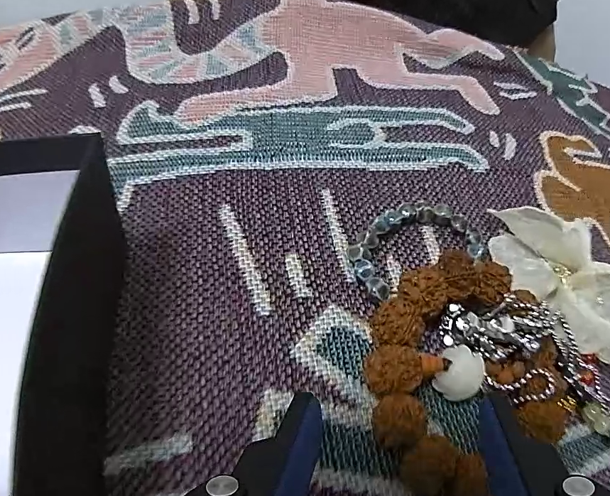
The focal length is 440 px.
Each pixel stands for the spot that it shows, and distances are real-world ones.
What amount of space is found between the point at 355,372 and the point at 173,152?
0.14m

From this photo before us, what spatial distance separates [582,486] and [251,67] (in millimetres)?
296

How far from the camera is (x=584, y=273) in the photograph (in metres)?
0.17

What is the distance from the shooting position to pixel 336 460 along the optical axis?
0.428ft

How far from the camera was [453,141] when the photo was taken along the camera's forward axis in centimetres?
25.7

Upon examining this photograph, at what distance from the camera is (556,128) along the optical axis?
304 mm

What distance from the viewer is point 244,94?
26.0 cm

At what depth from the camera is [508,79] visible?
339mm

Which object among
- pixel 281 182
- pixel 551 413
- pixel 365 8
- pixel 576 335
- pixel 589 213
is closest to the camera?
pixel 551 413

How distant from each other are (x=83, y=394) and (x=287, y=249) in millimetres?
103

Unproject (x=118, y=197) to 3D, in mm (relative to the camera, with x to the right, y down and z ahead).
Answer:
(-90, -25, 195)

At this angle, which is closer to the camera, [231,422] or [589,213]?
[231,422]

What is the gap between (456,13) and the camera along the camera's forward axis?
450 mm

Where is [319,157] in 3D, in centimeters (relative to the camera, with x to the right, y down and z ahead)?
(0.6, -4.7, 22.6)

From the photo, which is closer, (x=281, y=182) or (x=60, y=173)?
(x=60, y=173)

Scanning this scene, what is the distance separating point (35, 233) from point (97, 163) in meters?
0.05

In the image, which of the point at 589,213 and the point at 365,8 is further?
the point at 365,8

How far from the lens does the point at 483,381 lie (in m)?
0.14

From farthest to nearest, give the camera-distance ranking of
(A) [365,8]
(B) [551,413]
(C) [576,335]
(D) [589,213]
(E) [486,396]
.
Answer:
(A) [365,8]
(D) [589,213]
(C) [576,335]
(B) [551,413]
(E) [486,396]

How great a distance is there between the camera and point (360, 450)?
134 mm

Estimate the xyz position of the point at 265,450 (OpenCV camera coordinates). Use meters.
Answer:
(-0.010, 0.042, 0.086)

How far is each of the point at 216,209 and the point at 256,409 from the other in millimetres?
93
